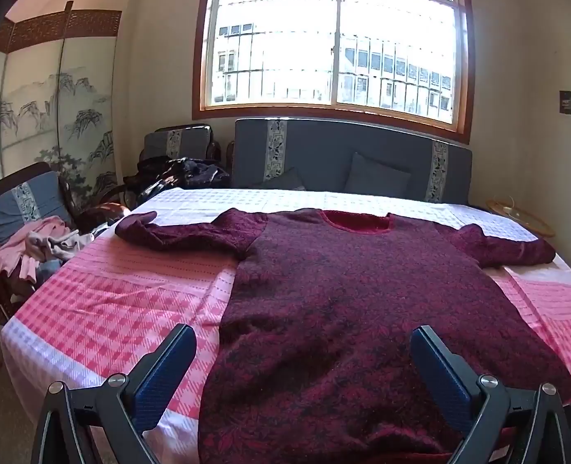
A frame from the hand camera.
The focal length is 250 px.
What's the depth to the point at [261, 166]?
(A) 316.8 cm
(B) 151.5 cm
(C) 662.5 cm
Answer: B
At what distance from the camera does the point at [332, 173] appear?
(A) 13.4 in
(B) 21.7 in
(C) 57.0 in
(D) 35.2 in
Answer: C
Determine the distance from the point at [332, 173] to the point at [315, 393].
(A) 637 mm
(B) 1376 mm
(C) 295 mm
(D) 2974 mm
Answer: B
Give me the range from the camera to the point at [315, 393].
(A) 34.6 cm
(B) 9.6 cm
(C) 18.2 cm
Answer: C
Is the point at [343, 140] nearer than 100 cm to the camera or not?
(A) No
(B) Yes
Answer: A
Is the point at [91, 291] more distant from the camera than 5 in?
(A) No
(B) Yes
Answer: B
